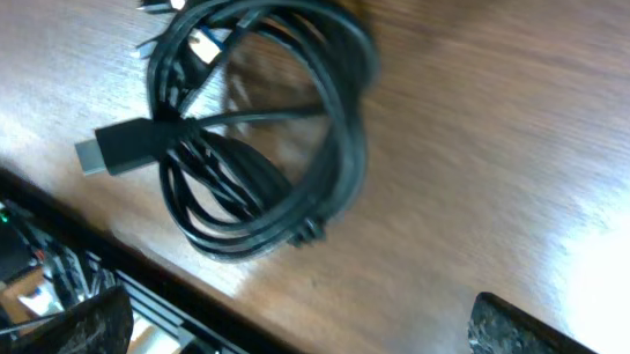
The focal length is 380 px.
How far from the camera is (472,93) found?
0.144 metres

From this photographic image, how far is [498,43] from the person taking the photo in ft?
0.435

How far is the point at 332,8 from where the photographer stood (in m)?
0.134

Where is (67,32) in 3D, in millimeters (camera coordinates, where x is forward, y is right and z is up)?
(247, -168, 97)

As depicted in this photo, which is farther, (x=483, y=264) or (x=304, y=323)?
(x=304, y=323)

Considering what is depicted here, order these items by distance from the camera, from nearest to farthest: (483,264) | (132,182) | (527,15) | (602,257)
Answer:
(527,15) < (602,257) < (483,264) < (132,182)

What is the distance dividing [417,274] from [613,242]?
0.084m

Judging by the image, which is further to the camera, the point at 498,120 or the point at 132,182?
the point at 132,182

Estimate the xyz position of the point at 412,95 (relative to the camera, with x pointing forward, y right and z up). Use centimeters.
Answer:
(15.6, 4.0, 3.4)

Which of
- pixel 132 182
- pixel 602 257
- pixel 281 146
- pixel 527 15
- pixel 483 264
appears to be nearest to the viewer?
pixel 527 15

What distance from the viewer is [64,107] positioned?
29.2 cm

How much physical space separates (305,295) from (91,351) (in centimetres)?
18.5

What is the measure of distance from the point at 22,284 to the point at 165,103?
34.2 cm

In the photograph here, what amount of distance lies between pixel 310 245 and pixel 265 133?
0.073 m

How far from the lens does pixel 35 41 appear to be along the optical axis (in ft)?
0.888

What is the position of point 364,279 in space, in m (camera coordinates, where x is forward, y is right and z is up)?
(0.217, 0.028, -0.059)

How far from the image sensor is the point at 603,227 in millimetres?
144

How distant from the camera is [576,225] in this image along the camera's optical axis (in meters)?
0.148

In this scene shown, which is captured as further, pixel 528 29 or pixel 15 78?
pixel 15 78

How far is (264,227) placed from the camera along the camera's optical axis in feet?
0.533

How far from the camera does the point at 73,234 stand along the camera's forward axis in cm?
37.0

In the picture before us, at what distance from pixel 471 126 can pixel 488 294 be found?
79 millimetres

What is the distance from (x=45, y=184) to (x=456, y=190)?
406 mm
